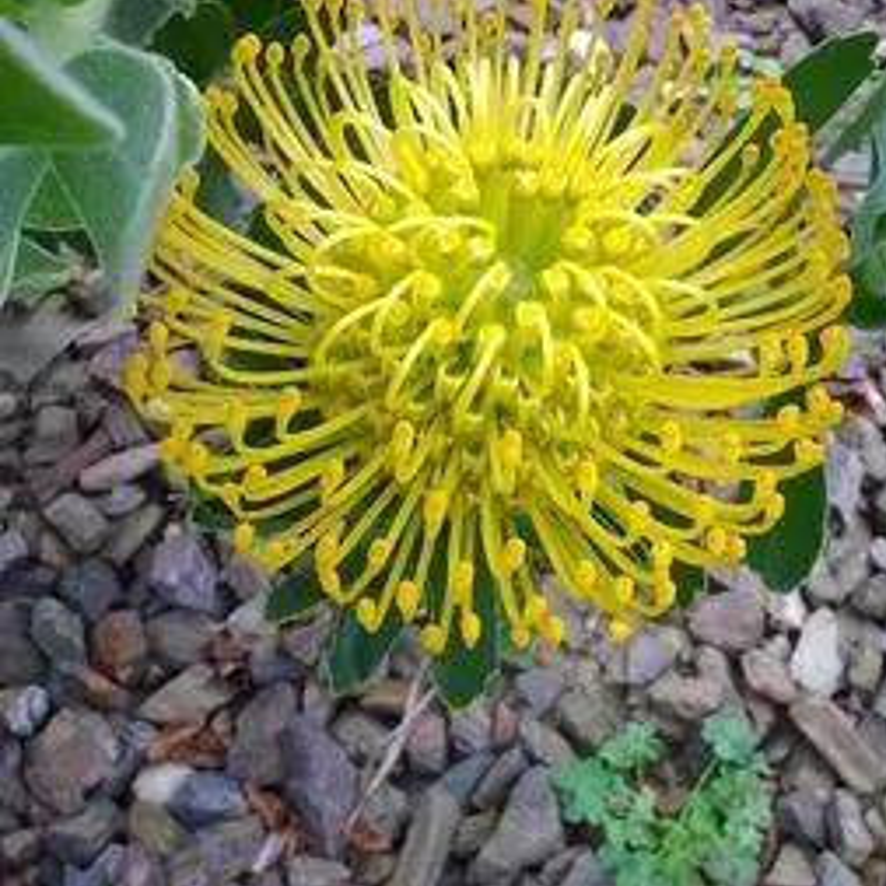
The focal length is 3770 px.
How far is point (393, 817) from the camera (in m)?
0.86
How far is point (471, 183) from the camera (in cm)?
56.9
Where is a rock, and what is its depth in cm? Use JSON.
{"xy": [418, 870], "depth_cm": 84.5}
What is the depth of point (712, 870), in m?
0.85
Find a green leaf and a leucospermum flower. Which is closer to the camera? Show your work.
Green leaf: pixel (134, 159), depth: about 43.8 cm
Leucospermum flower: pixel (495, 302), depth: about 56.4 cm
Compare the depths: 43.8 < 56.4
Closer: green leaf
